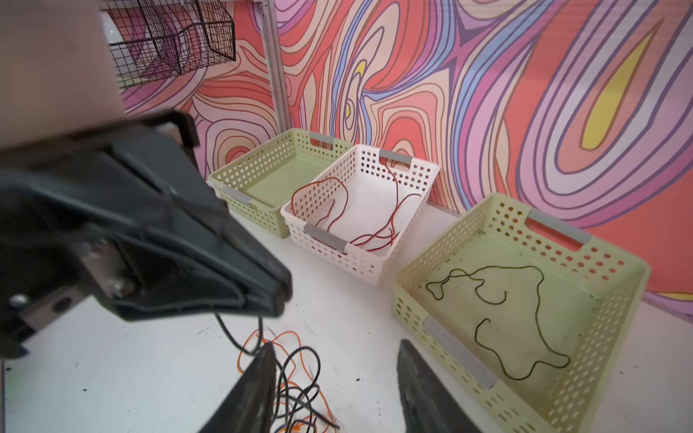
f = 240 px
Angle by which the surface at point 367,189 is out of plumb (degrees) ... 88°
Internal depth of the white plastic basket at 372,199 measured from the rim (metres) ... 0.080 meters
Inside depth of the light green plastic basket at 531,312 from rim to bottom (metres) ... 0.080 meters
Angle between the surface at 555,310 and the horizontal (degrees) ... 1°
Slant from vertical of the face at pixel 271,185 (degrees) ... 87°
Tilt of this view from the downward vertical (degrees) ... 49°
